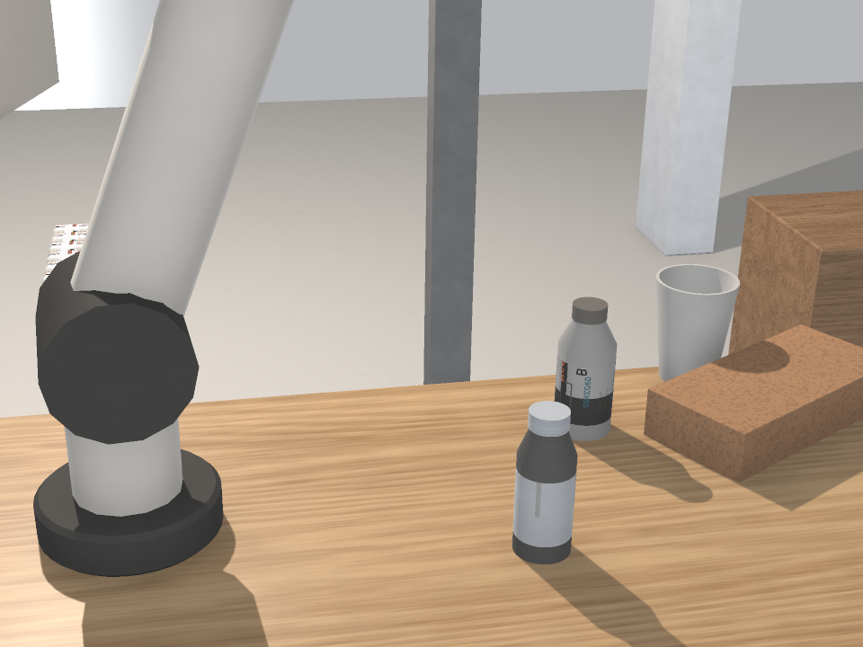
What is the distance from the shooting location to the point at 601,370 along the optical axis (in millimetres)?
1063

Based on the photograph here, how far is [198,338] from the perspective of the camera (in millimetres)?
3121

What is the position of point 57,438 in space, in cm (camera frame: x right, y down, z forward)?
(-32.2, 9.9, 107.8)

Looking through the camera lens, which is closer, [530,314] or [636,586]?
[636,586]

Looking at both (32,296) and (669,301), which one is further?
(32,296)

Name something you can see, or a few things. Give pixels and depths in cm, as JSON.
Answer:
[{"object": "box", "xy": [760, 402], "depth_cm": 106.0}]

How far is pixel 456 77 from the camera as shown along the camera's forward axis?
7.251ft

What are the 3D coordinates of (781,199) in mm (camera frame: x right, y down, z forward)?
(709, -252, 2535)

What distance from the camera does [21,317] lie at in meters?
3.220

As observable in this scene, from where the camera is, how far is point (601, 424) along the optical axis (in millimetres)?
1087

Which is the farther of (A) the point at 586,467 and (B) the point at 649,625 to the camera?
(A) the point at 586,467

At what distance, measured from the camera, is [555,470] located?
0.886 m

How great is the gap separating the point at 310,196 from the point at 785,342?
10.194ft

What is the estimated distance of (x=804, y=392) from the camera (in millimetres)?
1078

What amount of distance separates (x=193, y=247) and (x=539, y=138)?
13.418 ft

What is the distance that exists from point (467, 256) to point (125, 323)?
1553mm

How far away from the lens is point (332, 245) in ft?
12.252

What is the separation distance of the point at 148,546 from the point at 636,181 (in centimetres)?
365.4
